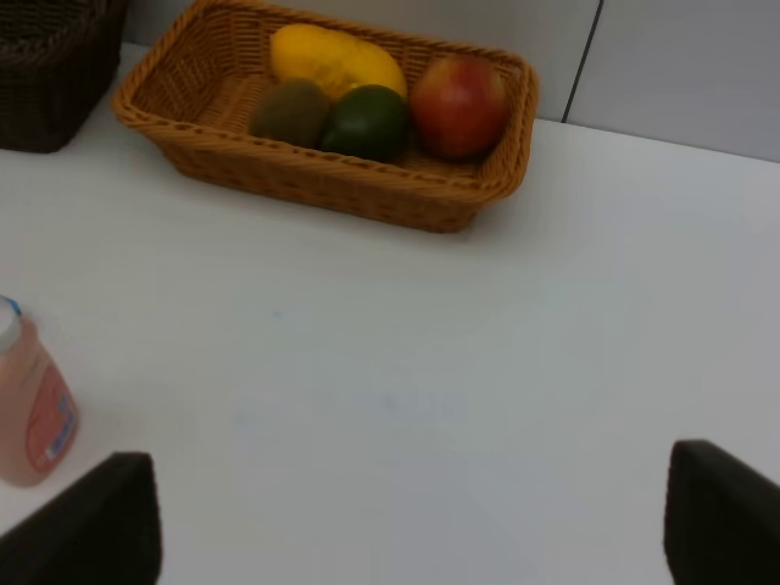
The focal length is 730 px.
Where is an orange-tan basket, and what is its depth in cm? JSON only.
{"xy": [190, 96], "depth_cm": 61.3}
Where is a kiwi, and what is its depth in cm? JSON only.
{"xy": [290, 112], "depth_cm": 54.7}
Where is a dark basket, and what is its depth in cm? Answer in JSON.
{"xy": [57, 43], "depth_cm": 52.5}
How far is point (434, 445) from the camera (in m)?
0.44
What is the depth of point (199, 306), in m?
0.49
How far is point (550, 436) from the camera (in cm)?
44.8
